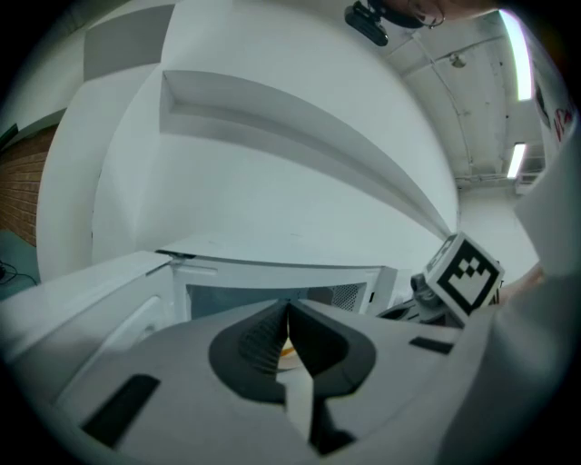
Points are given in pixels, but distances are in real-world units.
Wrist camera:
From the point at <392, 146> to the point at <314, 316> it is 33.2 inches.
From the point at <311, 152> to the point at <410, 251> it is 48.6 inches.
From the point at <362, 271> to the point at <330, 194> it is 17.8 inches.
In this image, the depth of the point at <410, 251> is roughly 40.0 inches.
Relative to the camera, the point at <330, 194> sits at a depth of 23.5 inches.
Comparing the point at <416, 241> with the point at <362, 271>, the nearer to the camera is the point at <362, 271>.
